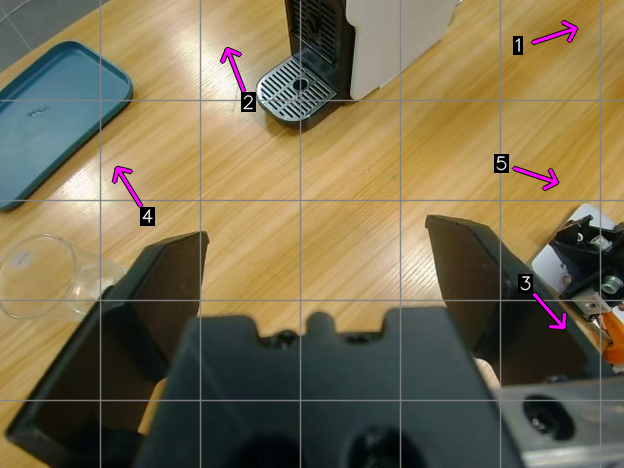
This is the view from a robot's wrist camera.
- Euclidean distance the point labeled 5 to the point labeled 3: 14 in.
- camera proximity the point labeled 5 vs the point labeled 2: The point labeled 5.
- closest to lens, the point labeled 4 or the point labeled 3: The point labeled 3.
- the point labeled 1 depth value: 16 in.
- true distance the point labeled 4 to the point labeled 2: 9 in.
